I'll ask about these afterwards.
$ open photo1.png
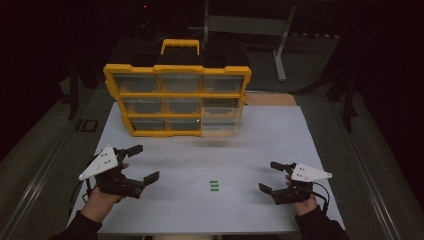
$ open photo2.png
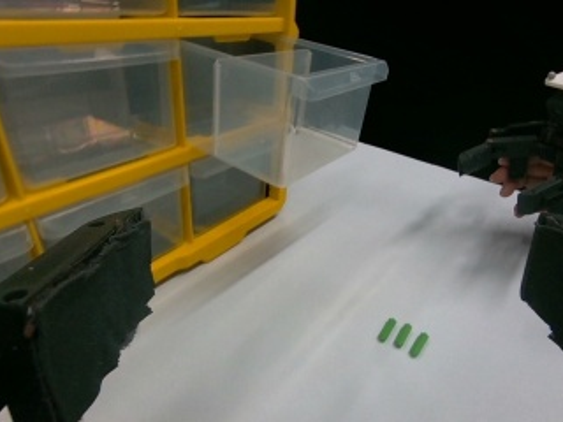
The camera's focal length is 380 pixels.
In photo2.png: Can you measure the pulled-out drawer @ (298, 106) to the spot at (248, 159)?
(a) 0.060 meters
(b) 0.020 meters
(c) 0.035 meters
(a)
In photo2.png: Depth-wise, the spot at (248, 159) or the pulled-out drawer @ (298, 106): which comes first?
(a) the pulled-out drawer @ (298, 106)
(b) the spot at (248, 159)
(a)
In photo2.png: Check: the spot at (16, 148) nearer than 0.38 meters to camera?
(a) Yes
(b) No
(a)
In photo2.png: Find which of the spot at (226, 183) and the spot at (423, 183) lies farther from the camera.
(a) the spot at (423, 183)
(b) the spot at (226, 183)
(a)
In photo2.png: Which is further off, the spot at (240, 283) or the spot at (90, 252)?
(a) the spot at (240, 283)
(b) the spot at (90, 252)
(a)
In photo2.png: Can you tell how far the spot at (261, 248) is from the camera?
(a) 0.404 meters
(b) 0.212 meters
(a)
